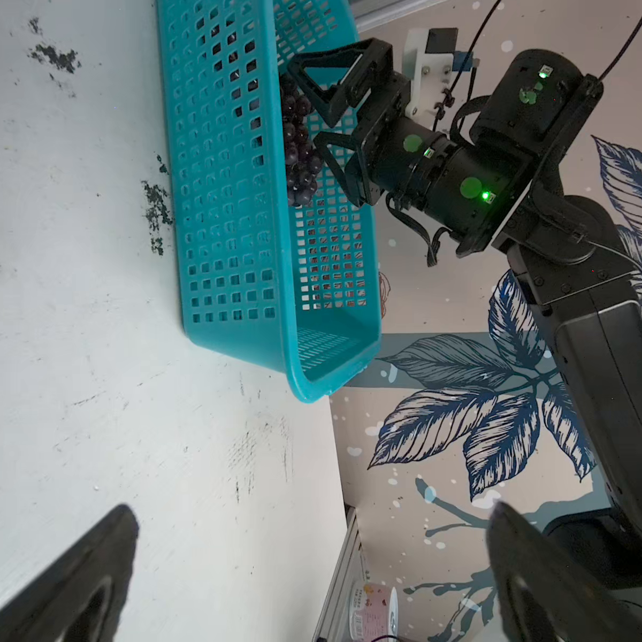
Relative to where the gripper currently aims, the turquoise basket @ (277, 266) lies 1.8 cm left and 2.0 cm up.
